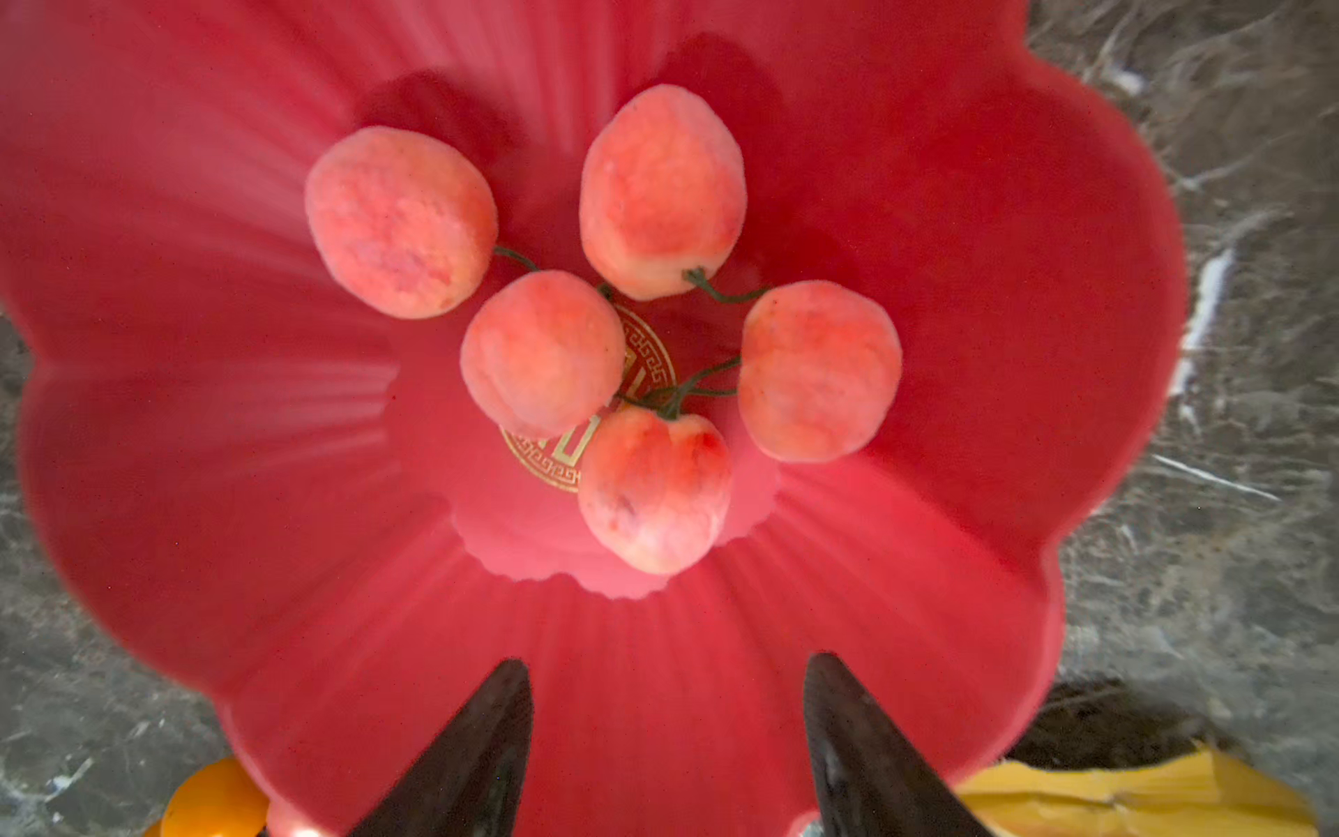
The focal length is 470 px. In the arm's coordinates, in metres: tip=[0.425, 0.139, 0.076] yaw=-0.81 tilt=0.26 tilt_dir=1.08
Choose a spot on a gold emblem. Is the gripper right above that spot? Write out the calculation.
Gold emblem: at (551, 457)
Going straight down, the gripper lands at: (685, 533)
Error right in the image: about -0.045 m
Error up in the image: about 0.024 m
Image right, in the arm's axes = (cos(yaw), sin(yaw)) = (cos(-0.81), sin(-0.81)) = (0.689, -0.724)
Image up, in the arm's axes = (-sin(yaw), cos(yaw)) = (0.724, 0.689)
Move = error right * image right + error up * image up = -0.045 * (0.689, -0.724) + 0.024 * (0.724, 0.689) = (-0.014, 0.049) m
Target = tip + move = (0.425, 0.139) + (-0.014, 0.049) = (0.411, 0.188) m
Distance to move = sqrt((-0.014)^2 + 0.049^2) = 0.051 m
Lined up (within 0.02 m)? 0.051 >= 0.02, so no
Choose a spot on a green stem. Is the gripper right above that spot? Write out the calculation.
Green stem: at (694, 277)
Going straight down, the gripper lands at: (685, 533)
Error right in the image: about 0.002 m
Error up in the image: about 0.076 m
Image right, in the arm's axes = (cos(yaw), sin(yaw)) = (cos(-0.81), sin(-0.81)) = (0.689, -0.724)
Image up, in the arm's axes = (-sin(yaw), cos(yaw)) = (0.724, 0.689)
Move = error right * image right + error up * image up = 0.002 * (0.689, -0.724) + 0.076 * (0.724, 0.689) = (0.056, 0.051) m
Target = tip + move = (0.425, 0.139) + (0.056, 0.051) = (0.481, 0.190) m
Distance to move = sqrt(0.056^2 + 0.051^2) = 0.076 m
Lined up (within 0.02 m)? 0.076 >= 0.02, so no
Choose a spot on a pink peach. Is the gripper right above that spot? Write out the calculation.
Pink peach: at (820, 356)
Going straight down, the gripper lands at: (685, 533)
Error right in the image: about 0.030 m
Error up in the image: about 0.059 m
Image right, in the arm's axes = (cos(yaw), sin(yaw)) = (cos(-0.81), sin(-0.81)) = (0.689, -0.724)
Image up, in the arm's axes = (-sin(yaw), cos(yaw)) = (0.724, 0.689)
Move = error right * image right + error up * image up = 0.030 * (0.689, -0.724) + 0.059 * (0.724, 0.689) = (0.063, 0.019) m
Target = tip + move = (0.425, 0.139) + (0.063, 0.019) = (0.488, 0.158) m
Distance to move = sqrt(0.063^2 + 0.019^2) = 0.066 m
Lined up (within 0.02 m)? 0.066 >= 0.02, so no
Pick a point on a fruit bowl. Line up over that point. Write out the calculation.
Fruit bowl: at (290, 515)
Going straight down, the gripper lands at: (685, 533)
Error right in the image: about -0.120 m
Error up in the image: about 0.010 m
Image right, in the arm's axes = (cos(yaw), sin(yaw)) = (cos(-0.81), sin(-0.81)) = (0.689, -0.724)
Image up, in the arm's axes = (-sin(yaw), cos(yaw)) = (0.724, 0.689)
Move = error right * image right + error up * image up = -0.120 * (0.689, -0.724) + 0.010 * (0.724, 0.689) = (-0.075, 0.094) m
Target = tip + move = (0.425, 0.139) + (-0.075, 0.094) = (0.350, 0.233) m
Distance to move = sqrt((-0.075)^2 + 0.094^2) = 0.120 m
Lined up before the move (within 0.02 m)? 0.120 >= 0.02, so no
